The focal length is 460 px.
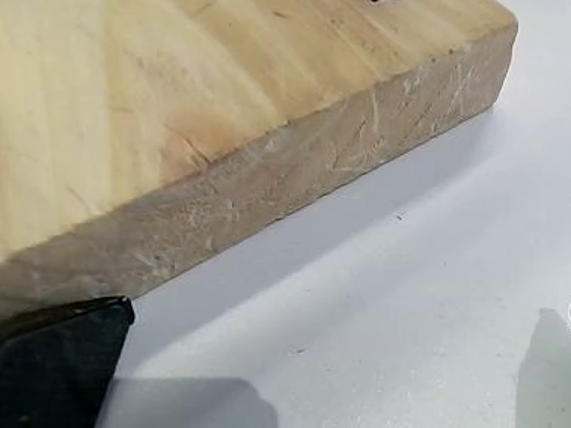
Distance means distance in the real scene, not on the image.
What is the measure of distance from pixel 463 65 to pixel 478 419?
0.09 metres

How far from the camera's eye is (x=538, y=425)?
85 mm

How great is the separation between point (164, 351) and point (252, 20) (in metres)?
0.08

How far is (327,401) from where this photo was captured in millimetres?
91

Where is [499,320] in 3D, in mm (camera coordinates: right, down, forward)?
(50, 24, 100)

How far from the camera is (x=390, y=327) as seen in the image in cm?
10.0

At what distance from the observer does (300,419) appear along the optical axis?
8.9 centimetres

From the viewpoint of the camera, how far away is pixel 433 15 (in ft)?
0.40

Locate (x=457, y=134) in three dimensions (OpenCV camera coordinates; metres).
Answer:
(0.052, -0.024, 0.137)

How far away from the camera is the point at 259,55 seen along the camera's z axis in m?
0.11

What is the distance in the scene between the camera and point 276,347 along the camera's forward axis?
99 millimetres

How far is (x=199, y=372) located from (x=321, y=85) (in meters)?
0.07

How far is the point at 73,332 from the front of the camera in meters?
0.08

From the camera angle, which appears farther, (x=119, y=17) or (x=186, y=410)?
(x=119, y=17)

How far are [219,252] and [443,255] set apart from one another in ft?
0.18

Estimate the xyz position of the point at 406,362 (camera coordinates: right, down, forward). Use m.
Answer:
(0.026, 0.032, 0.095)

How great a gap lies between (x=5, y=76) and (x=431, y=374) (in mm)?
110

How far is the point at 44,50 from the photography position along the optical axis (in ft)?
0.37

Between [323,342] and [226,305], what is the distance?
0.02m

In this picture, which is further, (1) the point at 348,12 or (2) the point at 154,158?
(1) the point at 348,12

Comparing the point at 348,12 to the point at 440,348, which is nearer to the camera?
the point at 440,348
